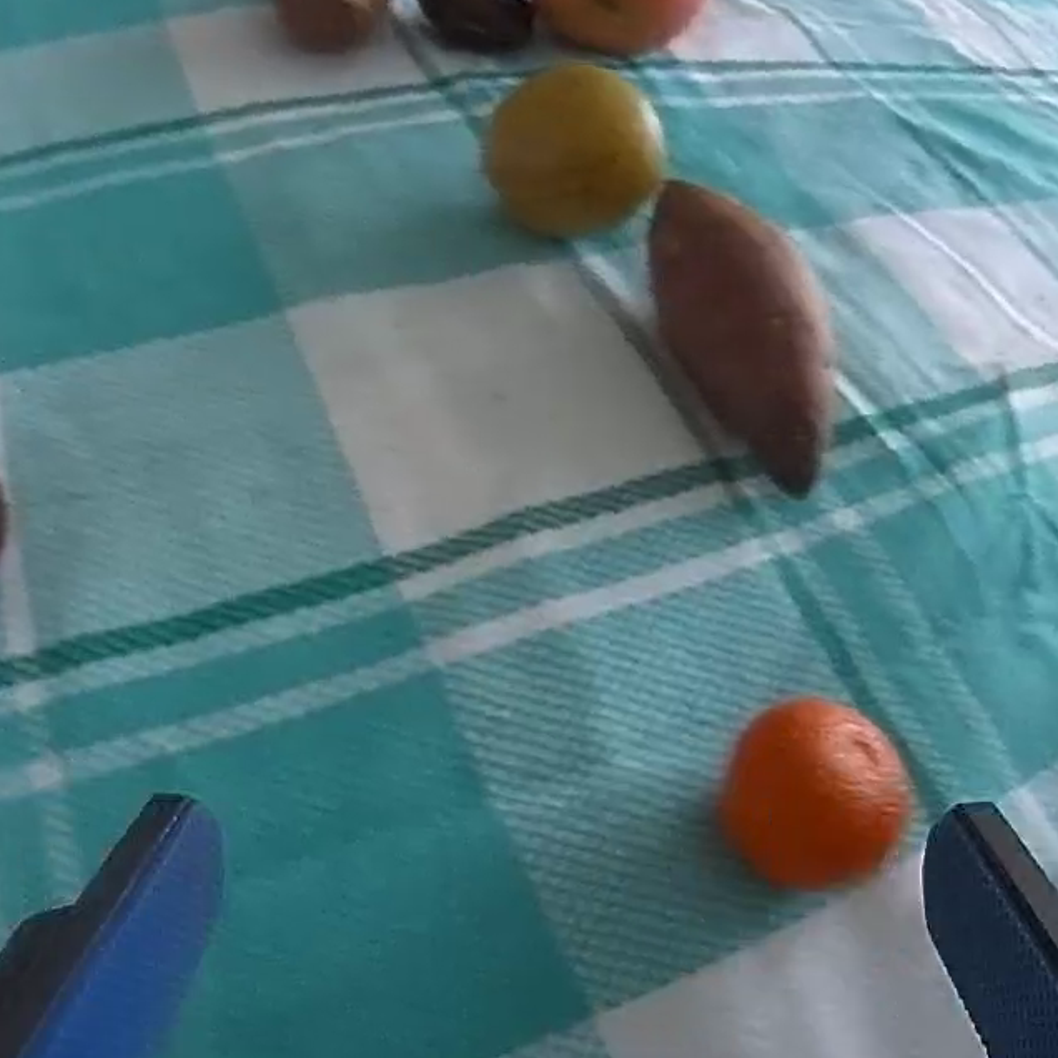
If you cropped rows off the top of the photo one at a time, which of the brown fruit at (741, 313) or the small orange at (814, 800) would disappear first?
Answer:
the brown fruit
If detections are sorted by top-left-origin y in ascending order, which comes first, the brown fruit at (741, 313) or the small orange at (814, 800)?
Answer:
the brown fruit
